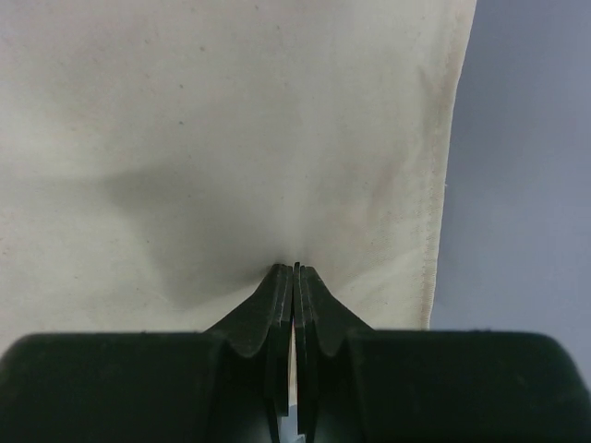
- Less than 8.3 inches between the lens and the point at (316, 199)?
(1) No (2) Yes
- (2) Yes
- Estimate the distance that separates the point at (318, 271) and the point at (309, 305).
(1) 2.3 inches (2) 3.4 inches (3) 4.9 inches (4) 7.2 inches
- (1) 2.3 inches
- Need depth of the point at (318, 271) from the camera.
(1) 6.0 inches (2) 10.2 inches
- (1) 6.0 inches
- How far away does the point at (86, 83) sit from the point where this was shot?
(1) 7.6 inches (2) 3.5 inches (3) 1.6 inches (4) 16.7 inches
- (2) 3.5 inches
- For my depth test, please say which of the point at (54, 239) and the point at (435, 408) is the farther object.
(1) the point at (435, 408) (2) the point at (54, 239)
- (2) the point at (54, 239)
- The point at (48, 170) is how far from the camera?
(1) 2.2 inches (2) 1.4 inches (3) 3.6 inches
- (3) 3.6 inches
